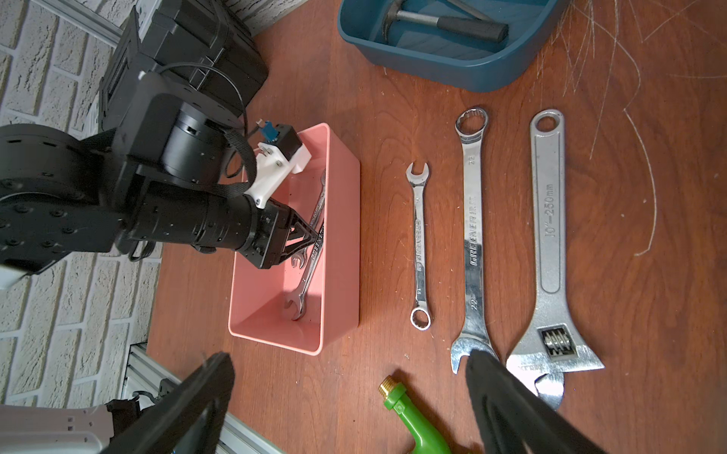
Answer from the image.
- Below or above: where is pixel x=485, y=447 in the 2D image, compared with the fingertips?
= below
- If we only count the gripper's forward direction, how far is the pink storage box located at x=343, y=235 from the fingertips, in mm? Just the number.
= 196
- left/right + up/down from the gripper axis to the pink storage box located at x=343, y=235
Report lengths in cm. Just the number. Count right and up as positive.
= [-1.5, -5.5]
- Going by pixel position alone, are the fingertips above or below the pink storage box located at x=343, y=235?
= below
